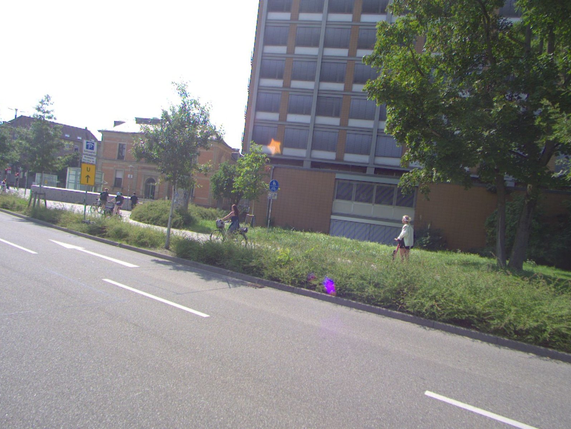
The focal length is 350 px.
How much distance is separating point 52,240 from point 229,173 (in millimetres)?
23864

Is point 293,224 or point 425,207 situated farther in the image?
point 293,224

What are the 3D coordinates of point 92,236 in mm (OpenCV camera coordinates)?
(-7110, 791, 13019)

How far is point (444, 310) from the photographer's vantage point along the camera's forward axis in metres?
6.46

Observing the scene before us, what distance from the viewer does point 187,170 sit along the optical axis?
1240cm

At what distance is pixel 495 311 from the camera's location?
607 cm

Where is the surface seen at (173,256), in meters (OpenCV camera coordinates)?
(-3.37, 1.21, 10.58)

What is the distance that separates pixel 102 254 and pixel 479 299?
939 centimetres

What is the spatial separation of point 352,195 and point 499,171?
1182 cm

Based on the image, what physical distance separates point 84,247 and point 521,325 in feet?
36.8

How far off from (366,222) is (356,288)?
724 inches

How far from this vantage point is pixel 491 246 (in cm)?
2247

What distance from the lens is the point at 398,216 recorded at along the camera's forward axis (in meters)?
25.0

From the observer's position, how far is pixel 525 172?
1193 cm

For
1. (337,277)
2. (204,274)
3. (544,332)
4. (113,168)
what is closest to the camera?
(544,332)

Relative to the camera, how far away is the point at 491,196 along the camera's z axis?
23340mm

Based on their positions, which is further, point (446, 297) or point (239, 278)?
point (239, 278)

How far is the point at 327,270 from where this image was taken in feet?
27.1

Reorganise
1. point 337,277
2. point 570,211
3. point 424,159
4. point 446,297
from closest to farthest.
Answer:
point 446,297, point 337,277, point 424,159, point 570,211

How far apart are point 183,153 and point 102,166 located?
5310 centimetres

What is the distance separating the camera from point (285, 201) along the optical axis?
2671 cm

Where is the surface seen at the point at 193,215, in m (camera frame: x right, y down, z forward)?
(-5.75, 0.04, 22.11)

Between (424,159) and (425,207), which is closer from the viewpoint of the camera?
(424,159)
